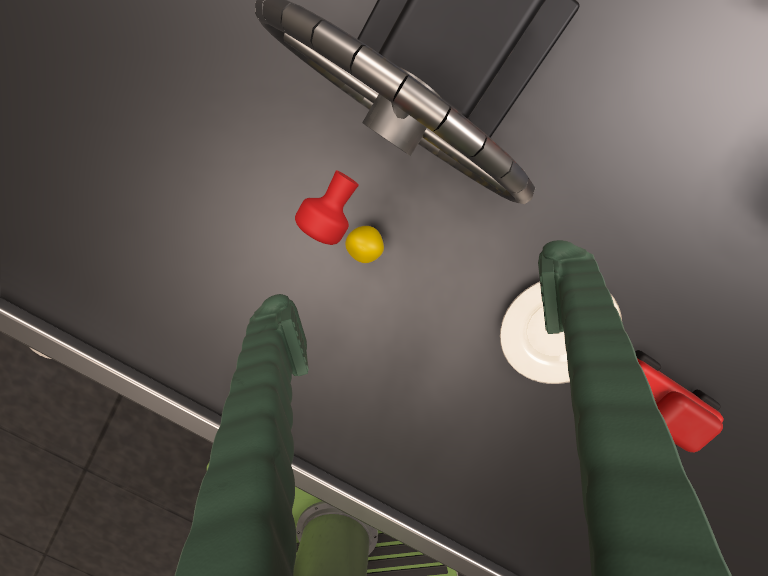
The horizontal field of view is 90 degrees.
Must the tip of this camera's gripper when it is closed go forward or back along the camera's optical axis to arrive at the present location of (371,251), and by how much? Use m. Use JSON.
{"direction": "forward", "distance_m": 0.121}

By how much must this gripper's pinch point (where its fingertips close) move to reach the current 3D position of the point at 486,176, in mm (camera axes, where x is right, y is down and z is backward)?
(45, -77, -9)

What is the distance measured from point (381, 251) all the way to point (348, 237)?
33 millimetres

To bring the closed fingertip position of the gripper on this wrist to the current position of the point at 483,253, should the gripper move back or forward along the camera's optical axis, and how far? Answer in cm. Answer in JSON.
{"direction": "forward", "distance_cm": 15.0}

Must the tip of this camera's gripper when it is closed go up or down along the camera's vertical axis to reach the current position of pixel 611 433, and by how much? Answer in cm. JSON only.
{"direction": "down", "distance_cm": 2.4}

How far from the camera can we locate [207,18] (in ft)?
1.084

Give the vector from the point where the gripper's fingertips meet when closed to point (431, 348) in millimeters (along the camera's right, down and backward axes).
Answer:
(32, 58, -187)

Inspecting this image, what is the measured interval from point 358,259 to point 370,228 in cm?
3.1

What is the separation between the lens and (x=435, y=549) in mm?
489

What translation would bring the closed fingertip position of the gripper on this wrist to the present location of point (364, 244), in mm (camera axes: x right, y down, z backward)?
(-37, -47, -118)

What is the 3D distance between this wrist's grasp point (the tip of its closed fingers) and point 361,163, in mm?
183

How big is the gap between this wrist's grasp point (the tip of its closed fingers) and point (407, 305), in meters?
0.172

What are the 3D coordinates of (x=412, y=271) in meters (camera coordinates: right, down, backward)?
(0.029, -0.017, -0.393)

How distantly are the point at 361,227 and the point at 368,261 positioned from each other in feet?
0.106

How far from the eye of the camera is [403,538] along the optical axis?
486mm

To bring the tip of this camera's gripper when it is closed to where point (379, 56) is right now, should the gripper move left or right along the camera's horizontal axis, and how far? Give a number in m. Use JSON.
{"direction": "left", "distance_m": 0.021}

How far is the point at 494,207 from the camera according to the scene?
0.368 meters

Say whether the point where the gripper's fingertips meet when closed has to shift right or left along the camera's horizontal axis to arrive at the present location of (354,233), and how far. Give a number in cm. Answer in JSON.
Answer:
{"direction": "left", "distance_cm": 4.6}

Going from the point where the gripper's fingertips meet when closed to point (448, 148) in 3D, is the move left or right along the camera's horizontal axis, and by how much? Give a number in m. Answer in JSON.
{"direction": "right", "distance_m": 0.020}

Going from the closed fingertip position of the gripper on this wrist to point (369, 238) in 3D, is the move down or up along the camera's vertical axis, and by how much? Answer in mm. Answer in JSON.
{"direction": "up", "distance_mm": 52}
